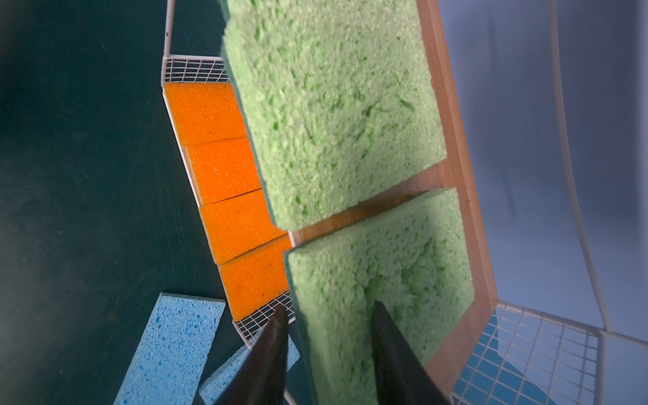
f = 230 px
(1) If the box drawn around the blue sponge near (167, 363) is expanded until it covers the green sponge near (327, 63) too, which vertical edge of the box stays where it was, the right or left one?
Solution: left
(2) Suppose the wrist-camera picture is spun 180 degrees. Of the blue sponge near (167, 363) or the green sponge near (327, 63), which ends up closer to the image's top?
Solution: the blue sponge
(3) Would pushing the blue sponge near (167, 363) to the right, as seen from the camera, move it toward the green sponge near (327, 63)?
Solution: yes
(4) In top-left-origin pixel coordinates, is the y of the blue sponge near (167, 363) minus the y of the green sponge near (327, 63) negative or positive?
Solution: positive
